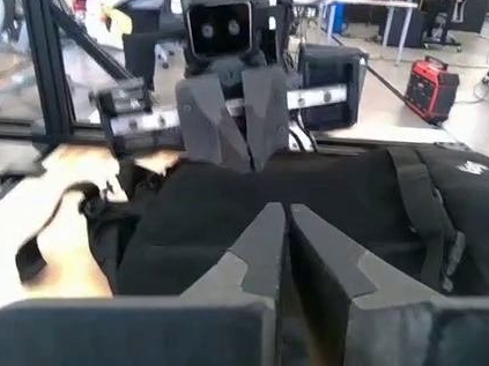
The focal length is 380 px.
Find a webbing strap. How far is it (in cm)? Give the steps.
Pixel: (422, 203)
Edges: (410, 221), (442, 213)
Size in the image = √((442 − 410)² + (221 − 213)²) = 33 px
Physical size ≈ 2.6 cm
Depth = focal length × physical size ÷ size in the image = 380 × 2.6 ÷ 33 = 29.9 cm
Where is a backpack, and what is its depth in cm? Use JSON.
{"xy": [468, 219], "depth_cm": 30.2}
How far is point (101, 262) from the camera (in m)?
0.37
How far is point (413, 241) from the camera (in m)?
0.32
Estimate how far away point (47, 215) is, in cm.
47.2
